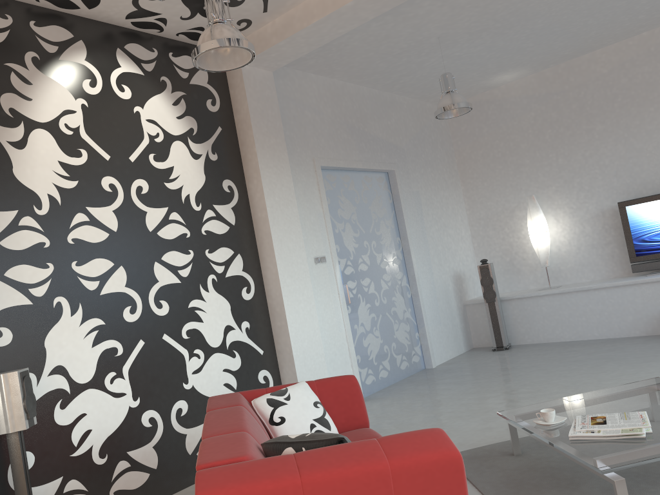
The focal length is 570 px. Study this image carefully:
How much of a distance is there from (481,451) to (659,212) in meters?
4.45

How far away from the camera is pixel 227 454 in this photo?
82.2 inches

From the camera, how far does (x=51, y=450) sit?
11.4 ft

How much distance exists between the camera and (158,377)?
13.5ft

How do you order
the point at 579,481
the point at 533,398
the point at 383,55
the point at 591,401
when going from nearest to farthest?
the point at 579,481 < the point at 591,401 < the point at 533,398 < the point at 383,55

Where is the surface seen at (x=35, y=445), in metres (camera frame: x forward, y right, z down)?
(3.42, -1.76, 1.19)

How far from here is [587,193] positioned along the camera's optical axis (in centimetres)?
737

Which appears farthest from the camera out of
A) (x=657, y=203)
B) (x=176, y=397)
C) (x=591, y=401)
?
(x=657, y=203)

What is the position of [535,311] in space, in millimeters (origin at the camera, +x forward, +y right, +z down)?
(7295, 2628, 818)

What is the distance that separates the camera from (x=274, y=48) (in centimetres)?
485

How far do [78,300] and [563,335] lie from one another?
5691 millimetres

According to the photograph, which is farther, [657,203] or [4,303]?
[657,203]

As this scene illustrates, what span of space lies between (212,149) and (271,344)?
1765mm

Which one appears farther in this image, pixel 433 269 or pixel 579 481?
pixel 433 269

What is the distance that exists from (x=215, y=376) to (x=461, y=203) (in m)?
5.07

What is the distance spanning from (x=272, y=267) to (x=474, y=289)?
13.6 ft

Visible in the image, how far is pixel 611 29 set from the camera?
6505 mm

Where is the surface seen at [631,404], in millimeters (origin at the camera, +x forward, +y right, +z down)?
(3219, 1700, 884)

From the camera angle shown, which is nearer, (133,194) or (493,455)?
(493,455)

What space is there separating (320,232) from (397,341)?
5.81 feet

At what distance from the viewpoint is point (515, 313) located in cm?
747

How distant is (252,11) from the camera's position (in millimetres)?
4549

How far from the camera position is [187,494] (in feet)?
13.1
